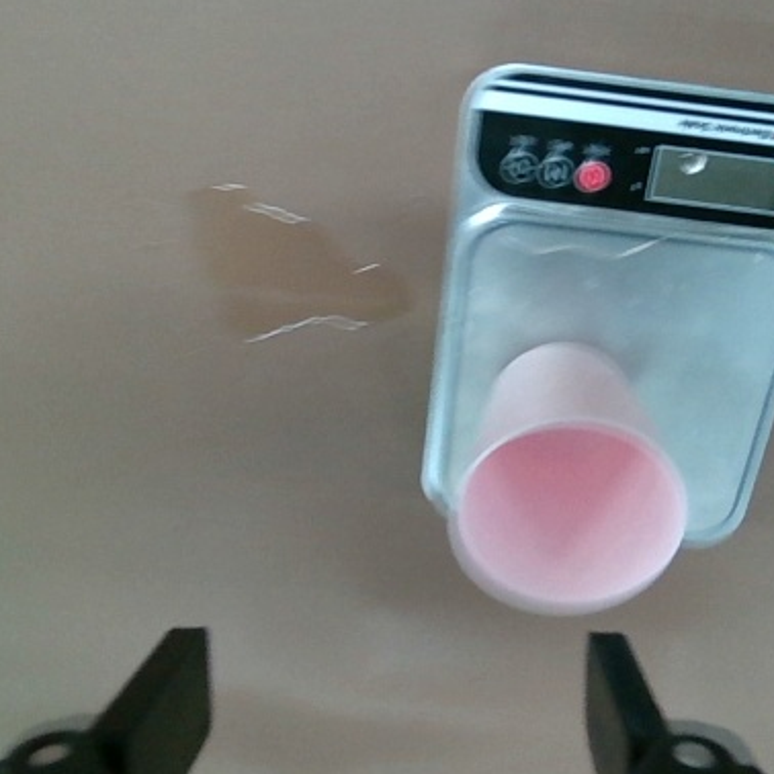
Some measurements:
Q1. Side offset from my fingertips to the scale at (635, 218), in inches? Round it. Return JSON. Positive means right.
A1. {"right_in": 3}

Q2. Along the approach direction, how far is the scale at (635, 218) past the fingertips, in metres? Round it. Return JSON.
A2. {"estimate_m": 0.16}

